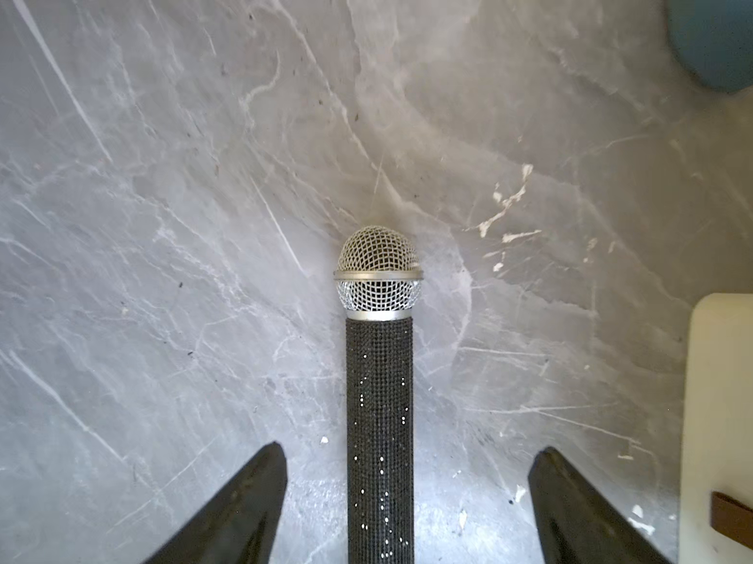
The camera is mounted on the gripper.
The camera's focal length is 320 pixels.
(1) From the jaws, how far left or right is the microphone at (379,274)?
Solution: 0.5 inches to the left
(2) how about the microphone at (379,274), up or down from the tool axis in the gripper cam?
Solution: up
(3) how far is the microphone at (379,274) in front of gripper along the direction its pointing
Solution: 3.4 inches
